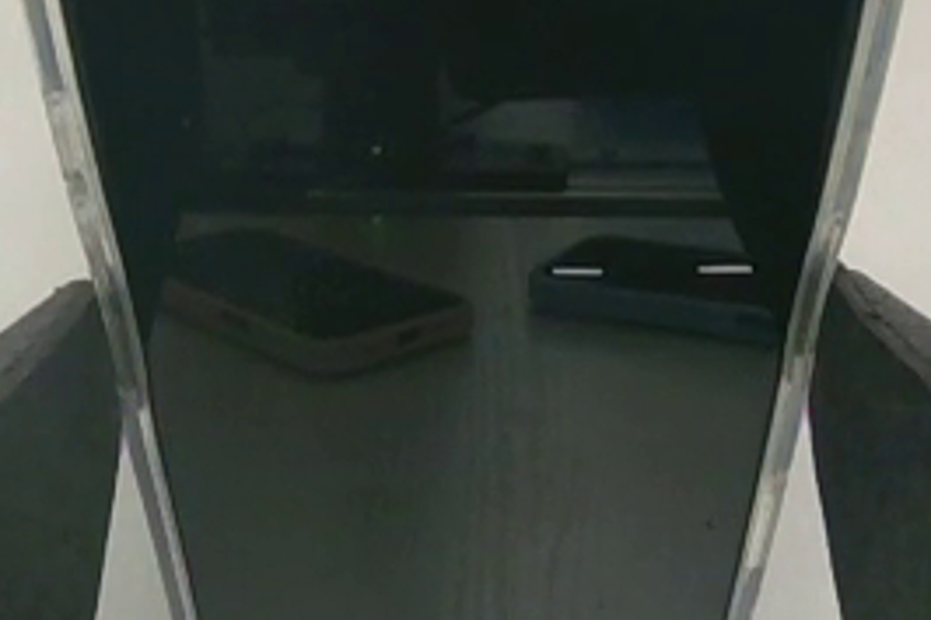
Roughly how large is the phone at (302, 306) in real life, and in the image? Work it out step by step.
True span ≈ 2.7 cm
Endpoints: (175, 262), (426, 349)
Apparent span = √((426 - 175)² + (349 - 262)²) = 266 px
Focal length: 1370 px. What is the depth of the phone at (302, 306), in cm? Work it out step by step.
Depth = focal length × true span / apparent span = 1370 × 2.7 / 266 = 13.9 cm
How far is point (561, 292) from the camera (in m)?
0.14
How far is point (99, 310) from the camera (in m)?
0.14
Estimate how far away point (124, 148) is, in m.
0.12
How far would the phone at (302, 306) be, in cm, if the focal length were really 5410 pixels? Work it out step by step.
Depth = focal length × true span / apparent span = 5410 × 2.7 / 266 = 54.9 cm
